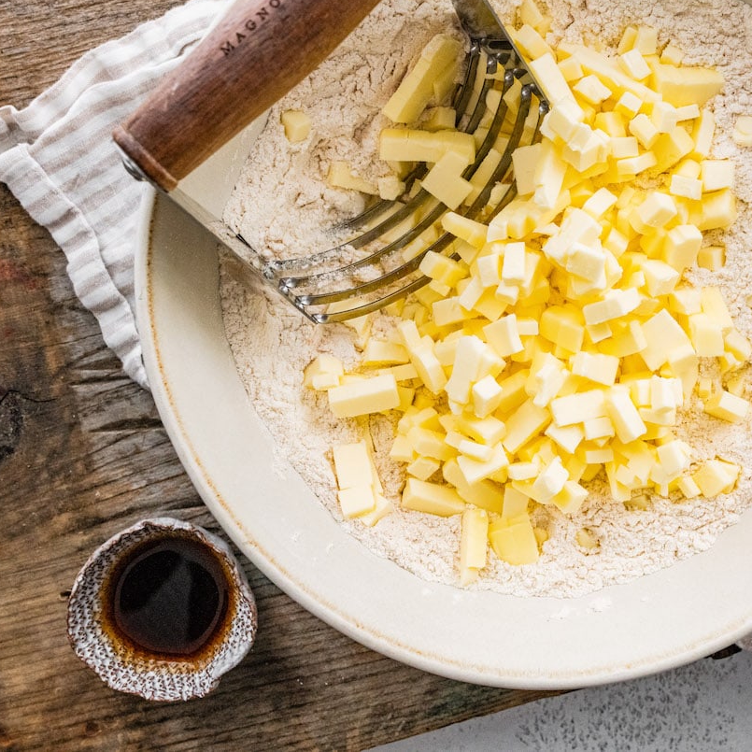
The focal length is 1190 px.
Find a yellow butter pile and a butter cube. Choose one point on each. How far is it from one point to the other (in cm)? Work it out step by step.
Yellow butter pile: pixel (556, 306), depth ≈ 41.6 cm
Butter cube: pixel (425, 145), depth ≈ 40.2 cm
Difference in the image plane ≈ 7.0 cm
Depth difference = 41.6 - 40.2 = 1.4 cm
Total distance = √(difference in the image plane² + depth difference²) = √(7.0² + 1.4²) = 7.1 cm
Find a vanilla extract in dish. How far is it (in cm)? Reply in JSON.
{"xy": [169, 598], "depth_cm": 42.2}
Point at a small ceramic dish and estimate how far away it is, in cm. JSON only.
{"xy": [150, 662], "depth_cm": 41.3}
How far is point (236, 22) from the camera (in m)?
0.33
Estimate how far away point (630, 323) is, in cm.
40.2
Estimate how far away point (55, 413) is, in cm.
42.5
